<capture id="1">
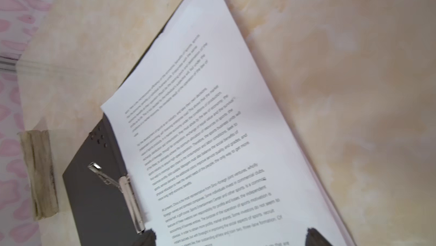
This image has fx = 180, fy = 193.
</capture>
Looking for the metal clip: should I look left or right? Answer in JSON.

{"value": "left"}

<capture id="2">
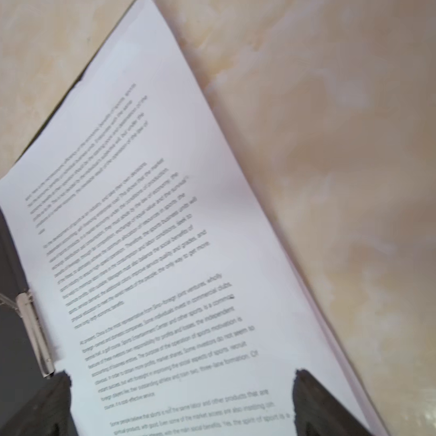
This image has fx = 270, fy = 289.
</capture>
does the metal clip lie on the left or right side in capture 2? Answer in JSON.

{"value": "left"}

